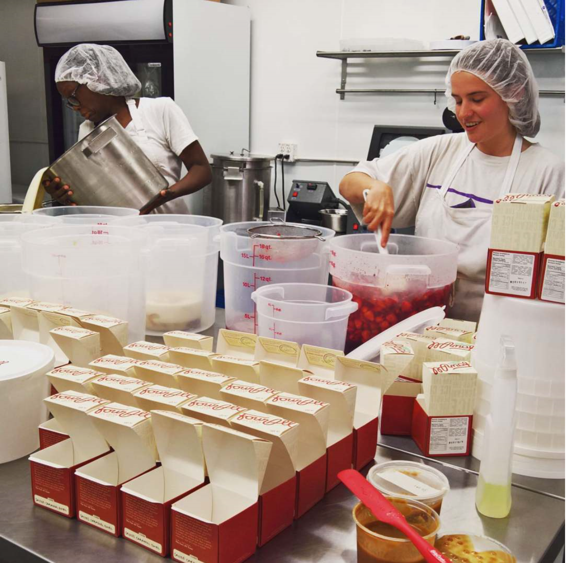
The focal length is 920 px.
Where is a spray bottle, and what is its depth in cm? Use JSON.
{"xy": [499, 436], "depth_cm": 133.5}
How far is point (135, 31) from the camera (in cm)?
366.4
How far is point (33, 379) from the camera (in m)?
1.495
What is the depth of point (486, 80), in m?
2.309
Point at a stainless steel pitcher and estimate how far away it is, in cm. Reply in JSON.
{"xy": [112, 171], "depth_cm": 265.8}
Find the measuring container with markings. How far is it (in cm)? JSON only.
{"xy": [89, 270], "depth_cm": 178.8}
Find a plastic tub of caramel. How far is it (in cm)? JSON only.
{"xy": [410, 482], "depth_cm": 131.9}
